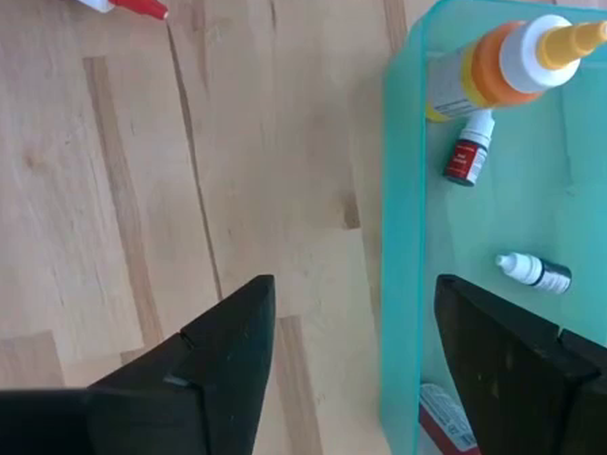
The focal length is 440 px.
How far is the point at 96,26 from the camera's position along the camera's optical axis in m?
0.224

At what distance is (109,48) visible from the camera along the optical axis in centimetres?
22.6

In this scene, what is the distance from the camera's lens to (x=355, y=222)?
25.9 cm

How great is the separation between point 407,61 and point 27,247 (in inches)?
8.49

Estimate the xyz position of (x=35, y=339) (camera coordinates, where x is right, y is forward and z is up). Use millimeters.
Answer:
(-141, 237, -59)

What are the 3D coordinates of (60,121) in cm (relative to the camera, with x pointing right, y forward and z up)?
(-12.3, 22.7, 5.4)

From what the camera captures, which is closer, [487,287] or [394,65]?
[394,65]

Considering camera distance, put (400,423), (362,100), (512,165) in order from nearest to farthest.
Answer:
(400,423)
(362,100)
(512,165)

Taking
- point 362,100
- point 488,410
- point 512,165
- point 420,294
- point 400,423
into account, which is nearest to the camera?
point 488,410

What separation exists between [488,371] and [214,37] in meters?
0.215

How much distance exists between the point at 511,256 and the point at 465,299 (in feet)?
0.639

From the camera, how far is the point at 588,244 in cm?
28.8

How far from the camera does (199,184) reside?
0.242m

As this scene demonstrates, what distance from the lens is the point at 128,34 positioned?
0.227 m

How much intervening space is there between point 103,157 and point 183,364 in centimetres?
19.6

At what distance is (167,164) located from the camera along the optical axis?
0.238m

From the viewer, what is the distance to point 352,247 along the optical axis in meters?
0.260

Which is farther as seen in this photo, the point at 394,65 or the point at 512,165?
the point at 512,165

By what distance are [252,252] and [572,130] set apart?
21.9 centimetres

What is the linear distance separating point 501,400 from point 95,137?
223 mm

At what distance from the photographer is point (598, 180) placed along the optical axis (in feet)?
0.931

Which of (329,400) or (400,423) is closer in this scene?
(400,423)

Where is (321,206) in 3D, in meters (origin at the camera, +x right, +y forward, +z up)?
(0.011, 0.254, 0.012)
